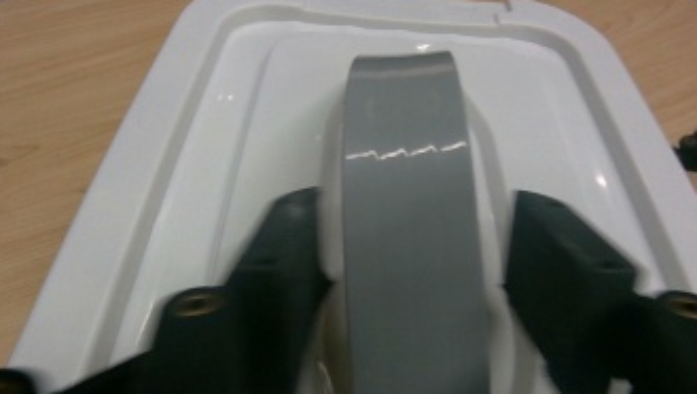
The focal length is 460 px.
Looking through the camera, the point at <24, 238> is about 268 mm away.
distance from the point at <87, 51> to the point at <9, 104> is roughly 72 mm
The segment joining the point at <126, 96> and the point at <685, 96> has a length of 447 mm.
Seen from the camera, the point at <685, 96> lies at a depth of 373 mm.
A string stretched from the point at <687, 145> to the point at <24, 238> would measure 365 mm.
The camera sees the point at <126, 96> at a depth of 346 mm.
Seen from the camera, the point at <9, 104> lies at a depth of 337 mm.
